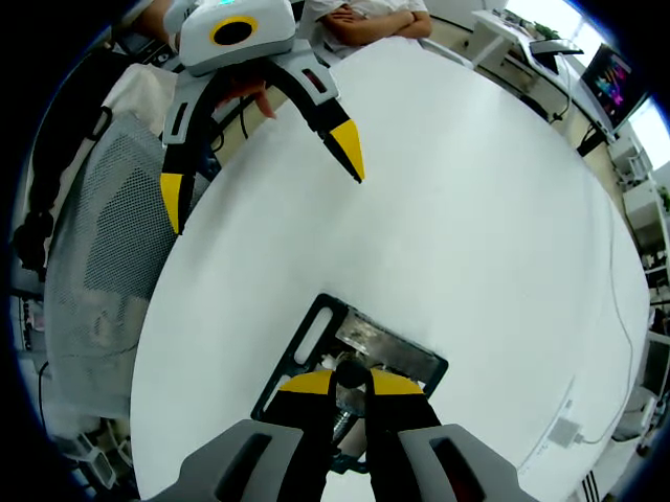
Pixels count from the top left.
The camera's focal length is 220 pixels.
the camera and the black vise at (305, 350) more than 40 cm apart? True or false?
False.
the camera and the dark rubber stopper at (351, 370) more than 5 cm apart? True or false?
True.
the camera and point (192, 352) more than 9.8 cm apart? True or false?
True.
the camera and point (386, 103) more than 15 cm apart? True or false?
True.
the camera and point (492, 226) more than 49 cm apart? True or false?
False.
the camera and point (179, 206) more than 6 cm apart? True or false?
True.
